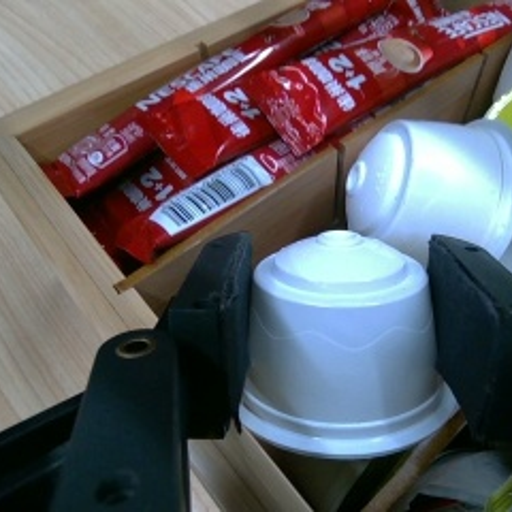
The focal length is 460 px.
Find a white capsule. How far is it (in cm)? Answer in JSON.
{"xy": [342, 361], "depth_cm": 7.6}
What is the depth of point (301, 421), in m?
0.08
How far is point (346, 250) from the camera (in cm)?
9.0
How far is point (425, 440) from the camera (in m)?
0.08
